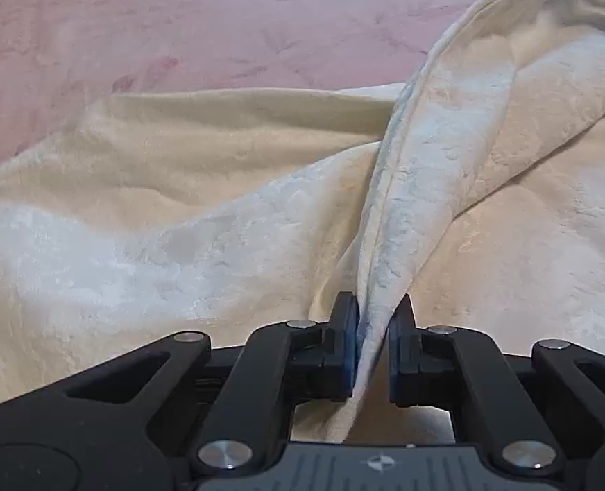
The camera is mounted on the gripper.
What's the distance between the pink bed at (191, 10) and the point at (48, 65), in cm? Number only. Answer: 12
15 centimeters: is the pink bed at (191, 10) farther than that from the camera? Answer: yep
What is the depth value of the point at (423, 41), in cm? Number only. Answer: 33
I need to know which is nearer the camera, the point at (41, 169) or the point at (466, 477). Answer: point at (466, 477)
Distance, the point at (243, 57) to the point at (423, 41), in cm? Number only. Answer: 12
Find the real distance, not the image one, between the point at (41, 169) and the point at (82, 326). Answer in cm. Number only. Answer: 9
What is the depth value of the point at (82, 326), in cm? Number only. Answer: 17
